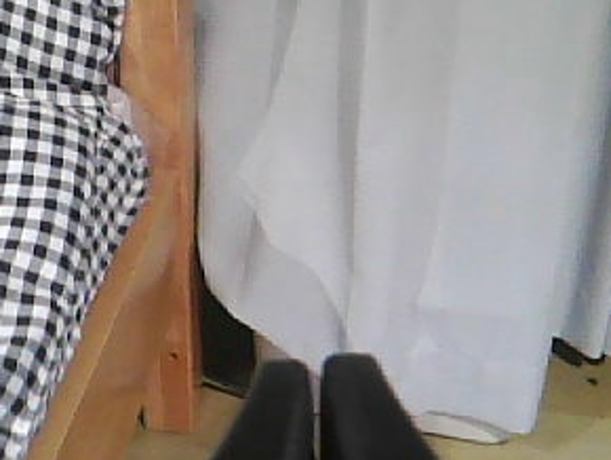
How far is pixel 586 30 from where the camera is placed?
3.284 ft

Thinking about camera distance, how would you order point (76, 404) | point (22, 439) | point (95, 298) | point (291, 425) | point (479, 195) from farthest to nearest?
point (479, 195)
point (95, 298)
point (76, 404)
point (22, 439)
point (291, 425)

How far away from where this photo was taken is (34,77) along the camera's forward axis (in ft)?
3.047

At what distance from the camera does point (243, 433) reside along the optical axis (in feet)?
0.326

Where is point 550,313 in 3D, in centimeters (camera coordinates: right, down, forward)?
(27.7, 9.4, 118.5)

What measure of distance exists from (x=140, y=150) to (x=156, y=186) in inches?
2.40

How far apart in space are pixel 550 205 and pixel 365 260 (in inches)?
8.05

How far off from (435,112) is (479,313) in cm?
25.0

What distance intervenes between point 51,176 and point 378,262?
42.2 cm

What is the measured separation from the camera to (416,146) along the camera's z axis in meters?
1.067

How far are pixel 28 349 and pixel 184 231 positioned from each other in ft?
1.389

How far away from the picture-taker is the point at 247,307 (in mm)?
1145

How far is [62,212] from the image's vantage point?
2.593 ft

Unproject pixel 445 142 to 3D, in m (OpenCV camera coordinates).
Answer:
(0.146, -0.091, 1.081)

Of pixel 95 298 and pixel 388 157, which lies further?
pixel 388 157

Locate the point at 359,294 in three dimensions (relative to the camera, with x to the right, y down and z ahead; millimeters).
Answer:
(59, 70, 1134)

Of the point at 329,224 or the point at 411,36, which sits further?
the point at 329,224

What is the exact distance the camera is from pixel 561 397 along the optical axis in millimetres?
1394

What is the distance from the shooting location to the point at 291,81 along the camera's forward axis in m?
1.075

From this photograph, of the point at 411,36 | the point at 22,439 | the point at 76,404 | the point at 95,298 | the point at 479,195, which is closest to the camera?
the point at 22,439

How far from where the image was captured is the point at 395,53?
1.002m

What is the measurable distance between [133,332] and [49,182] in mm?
204

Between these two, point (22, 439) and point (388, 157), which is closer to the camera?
point (22, 439)
